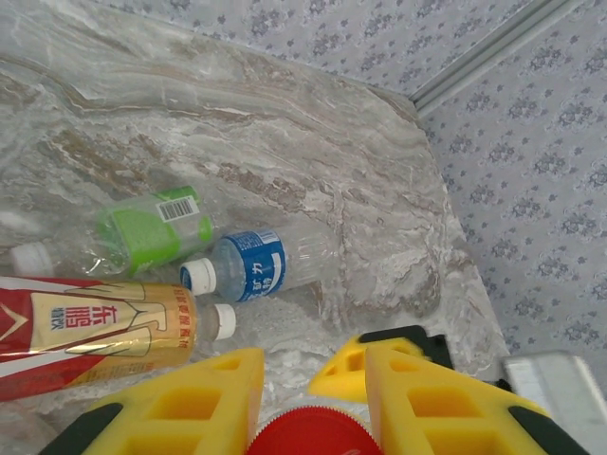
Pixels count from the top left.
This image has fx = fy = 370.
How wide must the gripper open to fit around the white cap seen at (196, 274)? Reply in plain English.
That'd be about 2.8 centimeters.
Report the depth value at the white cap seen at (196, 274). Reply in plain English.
I'd estimate 31.2 centimeters.
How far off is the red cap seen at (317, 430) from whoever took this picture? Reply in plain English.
6.7 centimeters.
